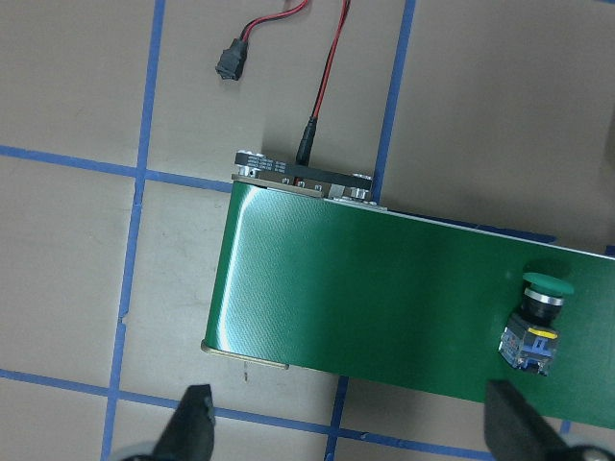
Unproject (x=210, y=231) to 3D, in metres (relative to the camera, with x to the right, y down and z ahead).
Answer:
(-0.101, 0.000, 0.454)

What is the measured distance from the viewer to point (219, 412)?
18.72 inches

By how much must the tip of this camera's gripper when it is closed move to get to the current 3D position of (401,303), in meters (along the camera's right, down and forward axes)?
(0.066, 0.004, 0.225)

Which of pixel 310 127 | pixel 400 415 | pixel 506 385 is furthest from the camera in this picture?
pixel 400 415

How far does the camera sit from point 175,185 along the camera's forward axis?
0.450 m

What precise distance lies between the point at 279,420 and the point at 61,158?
1.152 ft

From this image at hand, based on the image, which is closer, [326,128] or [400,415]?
[326,128]

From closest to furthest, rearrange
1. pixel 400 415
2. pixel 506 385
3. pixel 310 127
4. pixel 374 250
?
pixel 506 385 < pixel 374 250 < pixel 310 127 < pixel 400 415

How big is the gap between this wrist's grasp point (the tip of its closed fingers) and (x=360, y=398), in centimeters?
33.3

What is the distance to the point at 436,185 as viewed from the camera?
0.443 metres

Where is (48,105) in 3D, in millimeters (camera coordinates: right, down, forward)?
(-262, -127, 445)

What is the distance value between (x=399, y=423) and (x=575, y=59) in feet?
1.326

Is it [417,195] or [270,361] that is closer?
[270,361]

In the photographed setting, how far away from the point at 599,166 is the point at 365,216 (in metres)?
0.249

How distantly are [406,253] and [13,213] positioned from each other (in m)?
0.397

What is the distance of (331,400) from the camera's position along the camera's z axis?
0.470m

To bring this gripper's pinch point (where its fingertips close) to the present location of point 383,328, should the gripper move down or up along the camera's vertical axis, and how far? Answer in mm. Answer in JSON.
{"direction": "down", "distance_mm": 26}

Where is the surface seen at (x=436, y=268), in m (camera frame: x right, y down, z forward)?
(0.108, 0.031, 0.382)

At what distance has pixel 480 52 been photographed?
42.8cm

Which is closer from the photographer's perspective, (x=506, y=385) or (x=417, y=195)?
(x=506, y=385)

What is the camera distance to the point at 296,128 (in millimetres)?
440

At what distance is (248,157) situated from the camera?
1.236 feet

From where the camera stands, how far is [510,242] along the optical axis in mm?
378

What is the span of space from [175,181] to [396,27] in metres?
0.264

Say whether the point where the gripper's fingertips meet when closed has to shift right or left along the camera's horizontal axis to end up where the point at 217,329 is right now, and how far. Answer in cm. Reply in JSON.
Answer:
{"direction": "left", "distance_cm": 9.3}

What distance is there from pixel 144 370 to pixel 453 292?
1.068 feet

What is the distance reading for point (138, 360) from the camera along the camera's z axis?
47.1 cm
